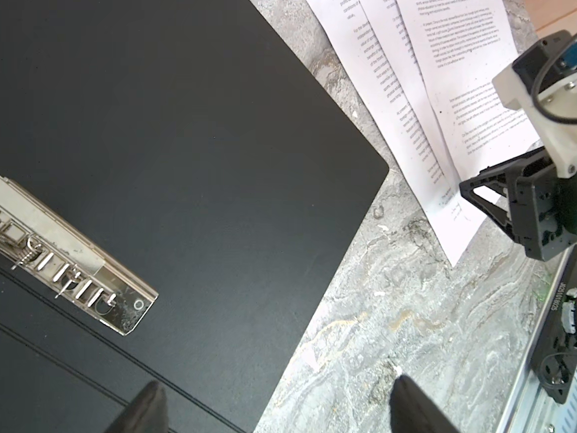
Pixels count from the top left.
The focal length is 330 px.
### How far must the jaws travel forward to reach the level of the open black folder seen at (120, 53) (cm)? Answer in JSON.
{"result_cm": 17}

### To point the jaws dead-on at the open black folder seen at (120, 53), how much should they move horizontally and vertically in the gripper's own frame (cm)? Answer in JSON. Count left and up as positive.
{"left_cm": 10, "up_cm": 7}

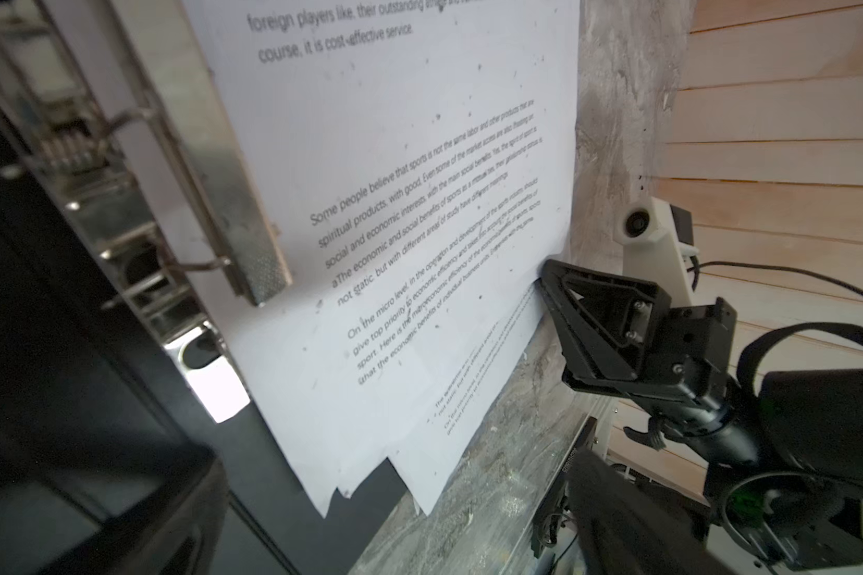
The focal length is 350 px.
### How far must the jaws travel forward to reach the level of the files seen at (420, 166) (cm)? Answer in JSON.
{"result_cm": 7}

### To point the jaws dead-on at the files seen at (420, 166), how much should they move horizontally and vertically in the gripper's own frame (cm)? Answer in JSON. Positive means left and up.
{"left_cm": -1, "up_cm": 6}

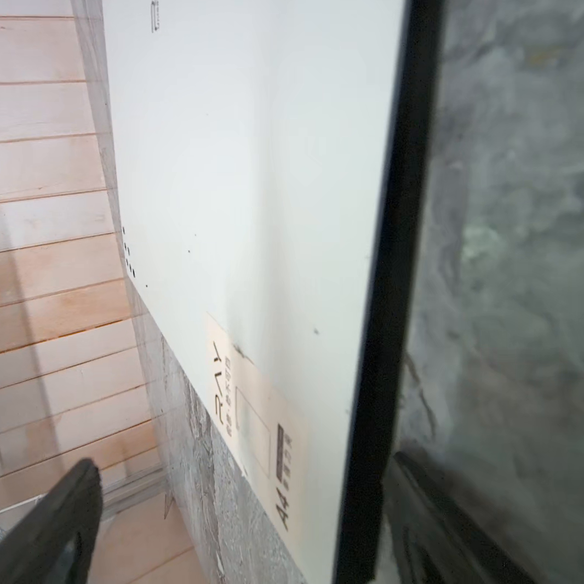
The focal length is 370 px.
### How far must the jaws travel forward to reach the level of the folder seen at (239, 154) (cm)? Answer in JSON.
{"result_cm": 7}

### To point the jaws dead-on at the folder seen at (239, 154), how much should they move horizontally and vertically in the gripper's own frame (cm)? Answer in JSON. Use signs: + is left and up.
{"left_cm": 0, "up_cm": 6}

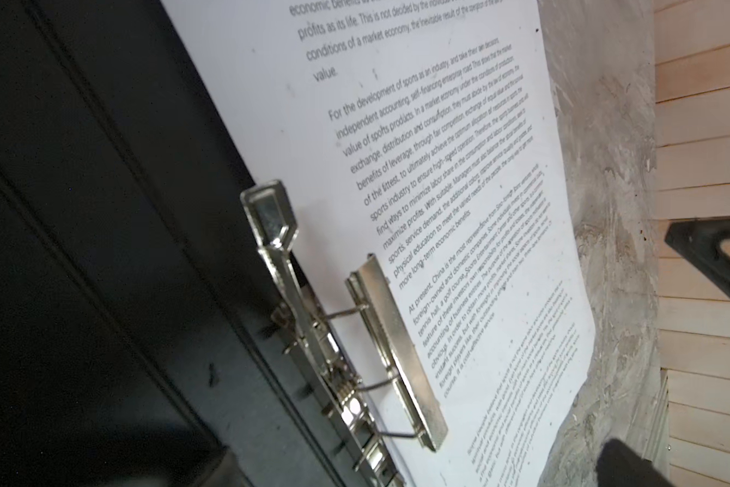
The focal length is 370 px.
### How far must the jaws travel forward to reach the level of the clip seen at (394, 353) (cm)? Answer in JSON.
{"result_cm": 2}

